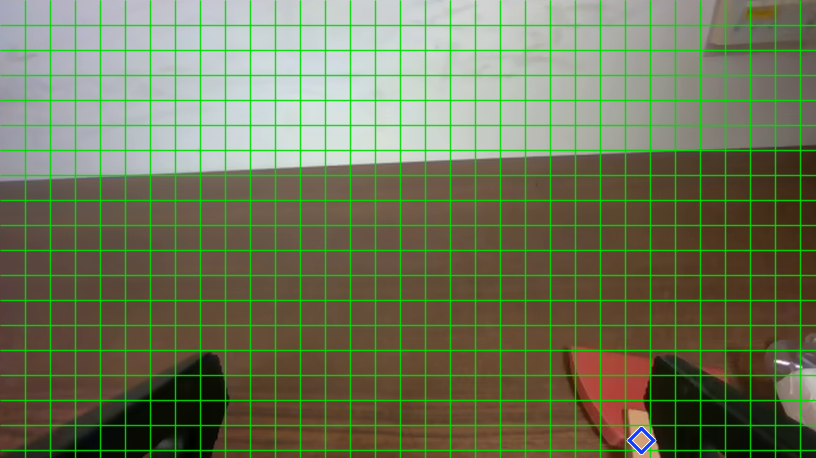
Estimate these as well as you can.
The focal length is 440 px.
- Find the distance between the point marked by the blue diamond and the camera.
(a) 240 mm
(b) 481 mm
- a
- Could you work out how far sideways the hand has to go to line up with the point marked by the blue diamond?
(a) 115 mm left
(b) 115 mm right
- b
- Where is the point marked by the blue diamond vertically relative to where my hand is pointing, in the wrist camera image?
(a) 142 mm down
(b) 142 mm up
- a
